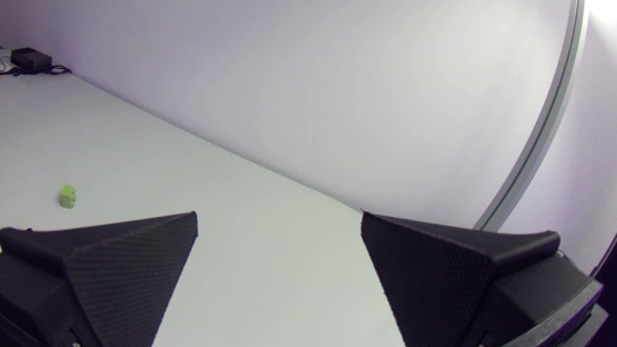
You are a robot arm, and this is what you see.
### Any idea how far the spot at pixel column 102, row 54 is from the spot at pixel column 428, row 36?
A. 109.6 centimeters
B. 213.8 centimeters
A

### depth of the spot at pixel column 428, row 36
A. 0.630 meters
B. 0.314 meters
A

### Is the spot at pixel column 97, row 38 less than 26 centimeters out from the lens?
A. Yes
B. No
B

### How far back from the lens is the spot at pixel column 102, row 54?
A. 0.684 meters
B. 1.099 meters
A

